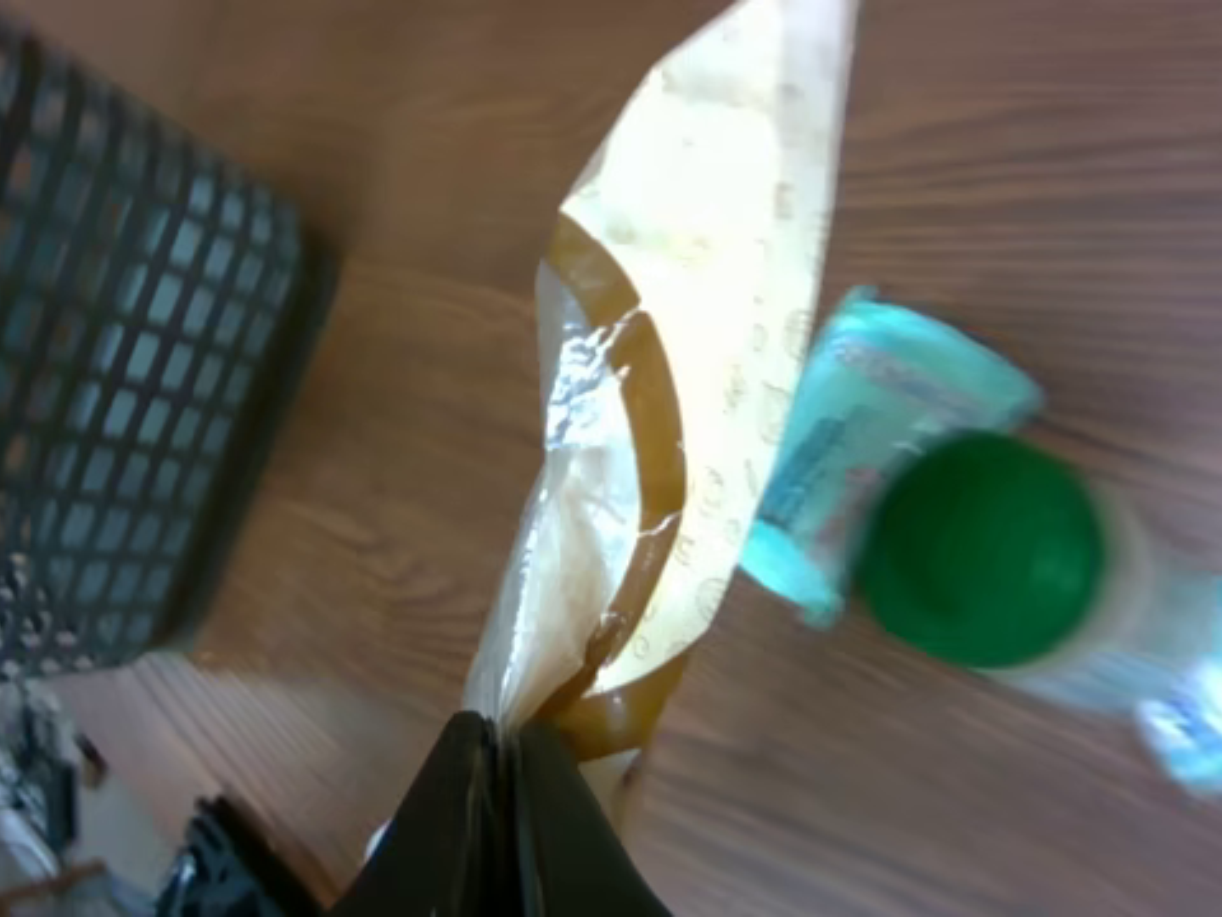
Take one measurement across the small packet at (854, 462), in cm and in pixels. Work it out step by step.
Actual size ≈ 12.1 cm
Edge pixels: (760, 582), (957, 332)
Apparent size = √((957 - 760)² + (582 - 332)²) = 318 px
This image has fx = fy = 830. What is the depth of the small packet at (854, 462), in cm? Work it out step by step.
Depth = focal length × actual size / apparent size = 830 × 12.1 / 318 = 31.6 cm
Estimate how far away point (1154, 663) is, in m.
0.227
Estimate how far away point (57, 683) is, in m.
0.727
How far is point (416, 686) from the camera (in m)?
0.462
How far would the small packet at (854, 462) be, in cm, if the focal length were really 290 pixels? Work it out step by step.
Depth = focal length × actual size / apparent size = 290 × 12.1 / 318 = 11.0 cm
